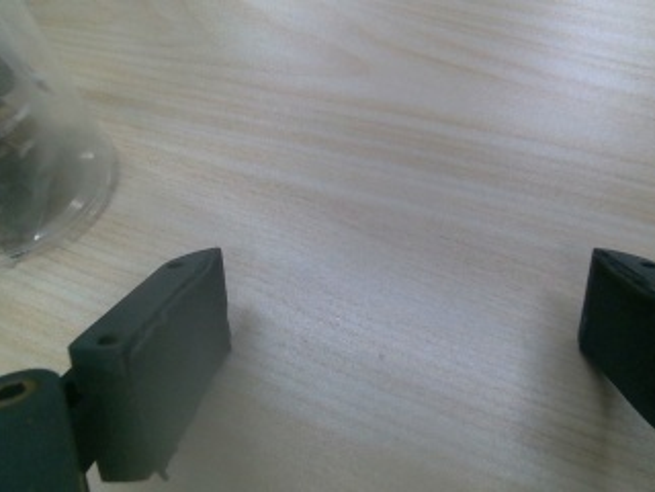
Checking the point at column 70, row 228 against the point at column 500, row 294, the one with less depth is the point at column 500, row 294.
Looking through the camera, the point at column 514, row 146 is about 0.140 m away.
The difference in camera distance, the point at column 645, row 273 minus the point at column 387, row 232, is -0.055 m.
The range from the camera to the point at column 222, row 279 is 0.094 m.
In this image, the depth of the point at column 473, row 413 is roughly 0.104 m.
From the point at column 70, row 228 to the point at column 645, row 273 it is 0.150 m.
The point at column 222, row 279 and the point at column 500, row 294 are 0.073 m apart.
